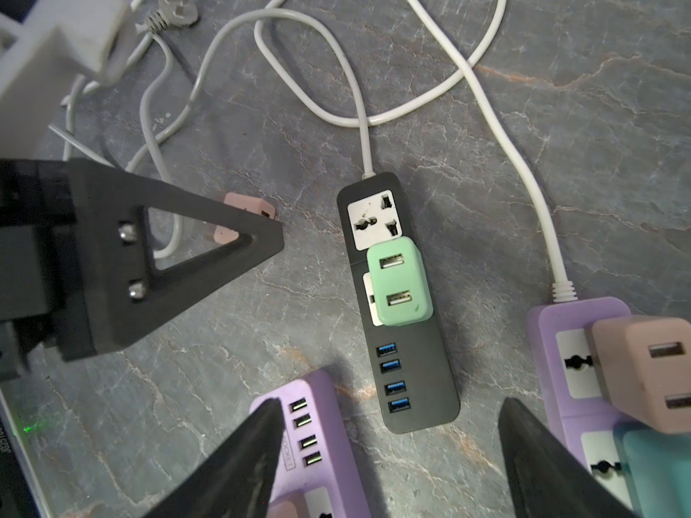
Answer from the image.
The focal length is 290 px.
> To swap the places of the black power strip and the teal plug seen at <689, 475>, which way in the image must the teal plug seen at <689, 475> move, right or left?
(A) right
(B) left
(B)
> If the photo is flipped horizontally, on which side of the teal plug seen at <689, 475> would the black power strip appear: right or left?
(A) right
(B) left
(A)
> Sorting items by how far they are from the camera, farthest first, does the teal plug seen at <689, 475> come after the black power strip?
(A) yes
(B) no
(A)
